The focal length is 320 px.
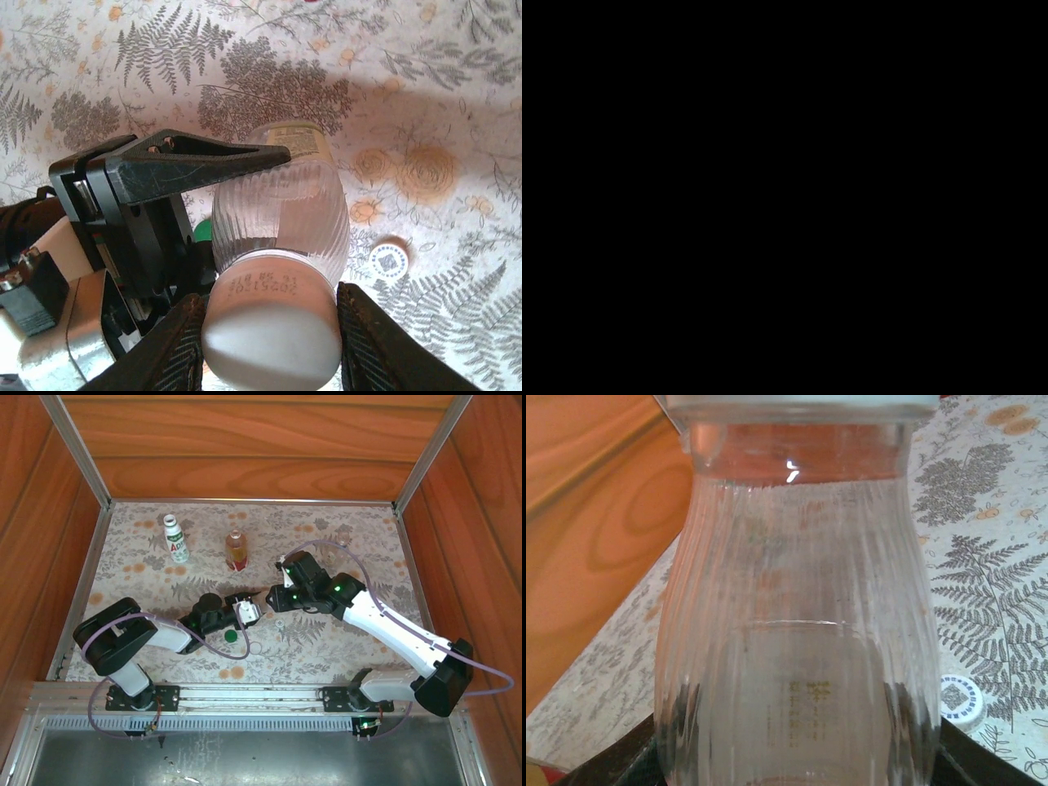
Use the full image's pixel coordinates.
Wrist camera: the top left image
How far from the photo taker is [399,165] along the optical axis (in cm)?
25.5

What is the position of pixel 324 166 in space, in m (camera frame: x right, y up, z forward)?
(0.028, 0.015, 0.146)

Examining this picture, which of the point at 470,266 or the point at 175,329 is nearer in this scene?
the point at 175,329

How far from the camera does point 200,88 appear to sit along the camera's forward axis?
0.329 m

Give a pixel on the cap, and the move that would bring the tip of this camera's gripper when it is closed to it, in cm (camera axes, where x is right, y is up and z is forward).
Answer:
(271, 326), offset (0.0, -0.2, -1.2)

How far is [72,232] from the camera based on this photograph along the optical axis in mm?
137

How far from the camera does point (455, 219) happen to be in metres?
0.238

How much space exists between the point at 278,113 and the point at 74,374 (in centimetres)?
25.3

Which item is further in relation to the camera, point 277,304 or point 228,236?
point 228,236

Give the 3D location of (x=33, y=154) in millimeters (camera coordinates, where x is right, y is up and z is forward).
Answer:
(-308, 58, 422)

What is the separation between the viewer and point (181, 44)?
0.341 metres

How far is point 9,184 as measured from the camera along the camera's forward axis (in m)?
0.437

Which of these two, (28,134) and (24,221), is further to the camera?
(28,134)

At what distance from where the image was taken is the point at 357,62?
10.68 inches

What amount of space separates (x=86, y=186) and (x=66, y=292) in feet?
0.159

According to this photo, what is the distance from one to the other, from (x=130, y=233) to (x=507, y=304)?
0.834 ft

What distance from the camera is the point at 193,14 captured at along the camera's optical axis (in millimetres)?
338

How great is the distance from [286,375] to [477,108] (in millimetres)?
245
